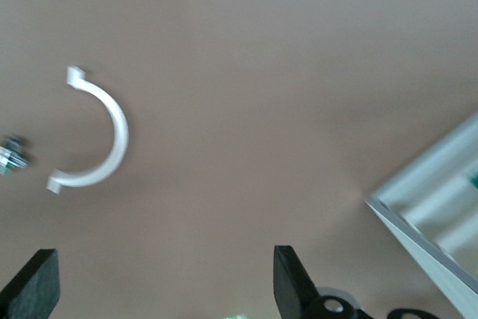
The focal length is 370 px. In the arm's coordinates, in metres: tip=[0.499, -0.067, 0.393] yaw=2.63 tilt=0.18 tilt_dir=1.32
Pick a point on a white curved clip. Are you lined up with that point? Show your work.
White curved clip: at (95, 175)
Going straight down, the gripper lands at: (171, 90)
Gap right in the picture: about -0.122 m
Gap up in the picture: about -0.127 m
Picture right, in the arm's axes = (cos(yaw), sin(yaw)) = (cos(2.63), sin(2.63)) = (-0.872, 0.490)
Picture up, in the arm's axes = (-sin(yaw), cos(yaw)) = (-0.490, -0.872)
Move = gap right * picture right + gap up * picture up = -0.122 * (-0.872, 0.490) + (-0.127) * (-0.490, -0.872) = (0.169, 0.051) m
Goal = tip + move = (0.499, -0.067) + (0.169, 0.051) = (0.668, -0.016) m
Length of the move = sqrt(0.169^2 + 0.051^2) = 0.177 m
Lined up (within 0.02 m)? 0.177 >= 0.02, so no
